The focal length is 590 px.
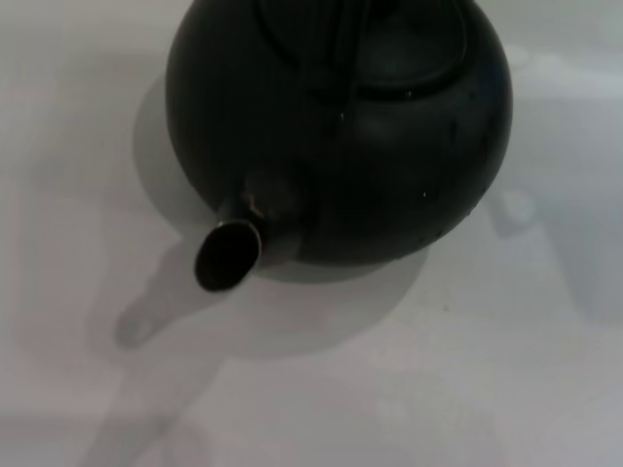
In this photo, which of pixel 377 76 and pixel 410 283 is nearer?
pixel 377 76

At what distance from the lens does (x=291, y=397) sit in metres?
0.232

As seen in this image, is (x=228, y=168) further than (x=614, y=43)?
No

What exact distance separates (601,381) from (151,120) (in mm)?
234

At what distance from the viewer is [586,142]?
321 mm

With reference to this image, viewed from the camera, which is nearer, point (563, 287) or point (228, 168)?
point (228, 168)

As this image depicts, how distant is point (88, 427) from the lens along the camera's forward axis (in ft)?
0.707

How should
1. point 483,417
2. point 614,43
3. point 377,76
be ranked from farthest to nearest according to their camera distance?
point 614,43
point 483,417
point 377,76

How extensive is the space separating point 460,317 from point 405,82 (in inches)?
4.64

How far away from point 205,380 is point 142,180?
9.7 centimetres

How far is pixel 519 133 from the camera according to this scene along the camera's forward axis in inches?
12.48

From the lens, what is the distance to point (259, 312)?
247 millimetres

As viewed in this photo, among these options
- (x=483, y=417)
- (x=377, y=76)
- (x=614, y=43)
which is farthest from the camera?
(x=614, y=43)

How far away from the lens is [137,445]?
21.5cm

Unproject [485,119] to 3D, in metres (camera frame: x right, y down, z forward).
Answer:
(0.060, -0.039, 0.198)

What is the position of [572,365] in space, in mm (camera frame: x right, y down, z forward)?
(114, 55, 254)

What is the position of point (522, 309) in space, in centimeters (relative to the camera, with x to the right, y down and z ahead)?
(9.6, 3.3, 26.4)

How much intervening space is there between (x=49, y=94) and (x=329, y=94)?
170 mm

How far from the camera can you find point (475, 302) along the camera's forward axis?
0.863ft

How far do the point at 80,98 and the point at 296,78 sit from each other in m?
0.153

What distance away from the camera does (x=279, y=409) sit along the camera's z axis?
0.229m

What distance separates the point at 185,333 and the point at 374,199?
0.100 meters

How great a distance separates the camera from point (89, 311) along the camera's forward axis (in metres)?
0.236
